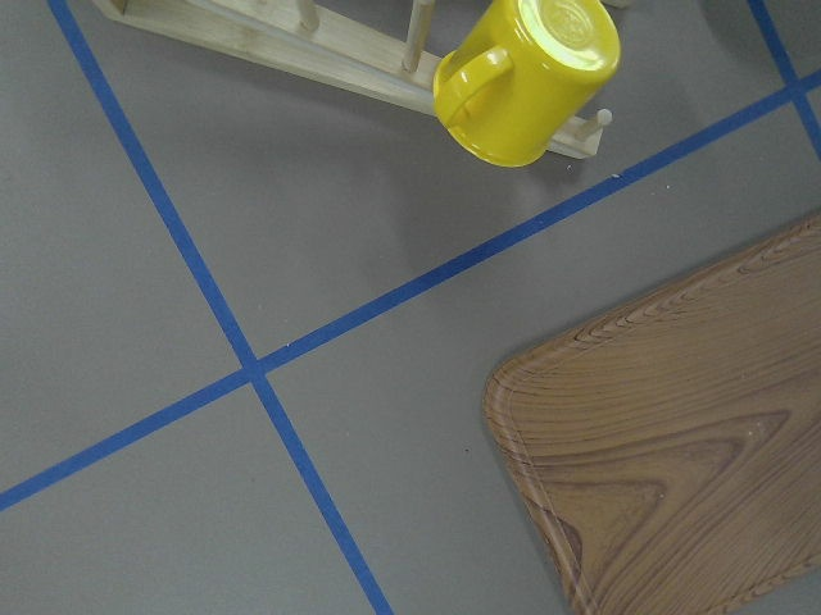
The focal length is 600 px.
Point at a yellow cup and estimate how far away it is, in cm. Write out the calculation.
Position in the image: (534, 58)
Edge pixels: (476, 24), (575, 112)
Apparent size = sqrt((575 - 476)^2 + (112 - 24)^2) = 132 px
True size: about 6.4 cm
Depth = focal length * true size / apparent size = 600 * 6.4 / 132 = 29.1 cm
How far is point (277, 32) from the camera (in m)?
0.309
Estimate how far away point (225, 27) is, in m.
0.351
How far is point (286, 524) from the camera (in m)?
0.380
